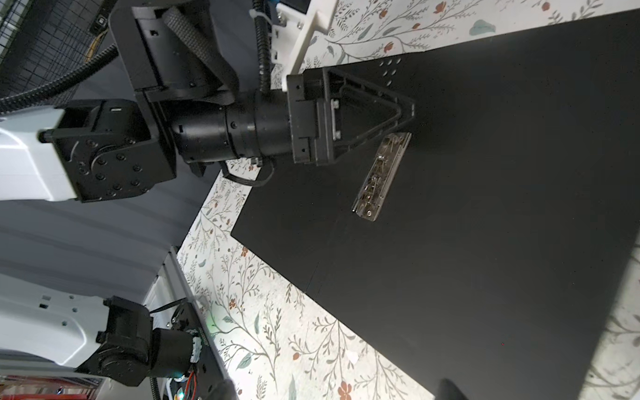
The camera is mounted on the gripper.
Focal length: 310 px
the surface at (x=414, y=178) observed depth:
31.8 centimetres.
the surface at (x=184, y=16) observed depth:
22.8 centimetres.
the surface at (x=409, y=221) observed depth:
30.2 centimetres.
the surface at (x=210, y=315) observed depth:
50.2 centimetres.
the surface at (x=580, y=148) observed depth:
22.2 centimetres.
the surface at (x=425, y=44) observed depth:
38.7 centimetres.
